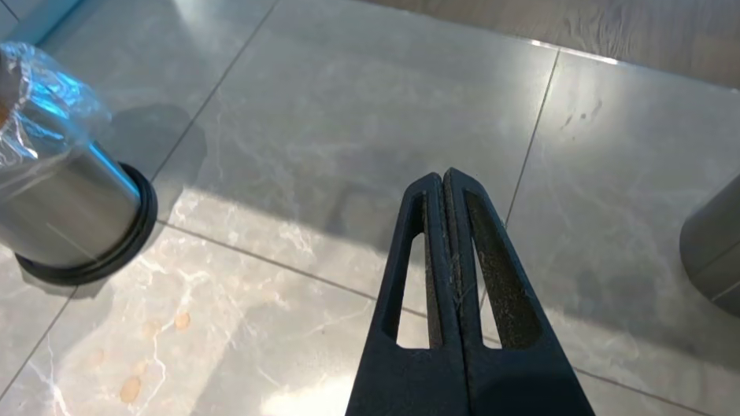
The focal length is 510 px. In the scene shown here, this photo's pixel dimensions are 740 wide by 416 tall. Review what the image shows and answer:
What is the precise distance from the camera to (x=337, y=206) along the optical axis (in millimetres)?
818

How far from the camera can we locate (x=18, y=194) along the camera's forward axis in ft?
2.00

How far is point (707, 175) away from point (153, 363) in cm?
90.2

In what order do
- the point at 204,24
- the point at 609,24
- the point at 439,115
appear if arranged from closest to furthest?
the point at 439,115
the point at 609,24
the point at 204,24

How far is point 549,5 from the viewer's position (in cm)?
98.2

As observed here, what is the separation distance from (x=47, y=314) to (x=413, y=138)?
0.63 m

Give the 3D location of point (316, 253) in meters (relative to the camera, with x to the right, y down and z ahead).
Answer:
(-0.083, 0.071, 0.783)

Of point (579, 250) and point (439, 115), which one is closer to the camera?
point (579, 250)

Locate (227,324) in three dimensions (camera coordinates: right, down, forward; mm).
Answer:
(-208, 170, 746)

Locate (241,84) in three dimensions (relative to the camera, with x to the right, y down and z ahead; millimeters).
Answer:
(-239, -230, 955)

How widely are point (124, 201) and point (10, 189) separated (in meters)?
0.20

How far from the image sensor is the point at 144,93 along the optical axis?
0.97m

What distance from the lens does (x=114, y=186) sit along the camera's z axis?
763 mm

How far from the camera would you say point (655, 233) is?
74.7cm

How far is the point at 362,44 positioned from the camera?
97.4cm

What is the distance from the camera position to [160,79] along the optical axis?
97.9cm

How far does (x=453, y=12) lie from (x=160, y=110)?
59.2cm

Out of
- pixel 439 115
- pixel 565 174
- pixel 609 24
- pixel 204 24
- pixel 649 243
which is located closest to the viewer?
pixel 649 243

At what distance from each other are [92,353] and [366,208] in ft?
1.48

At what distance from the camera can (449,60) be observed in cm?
93.7

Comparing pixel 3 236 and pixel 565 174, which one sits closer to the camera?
pixel 3 236

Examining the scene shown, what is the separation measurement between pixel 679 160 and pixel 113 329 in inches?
36.56

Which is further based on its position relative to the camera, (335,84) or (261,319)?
(335,84)
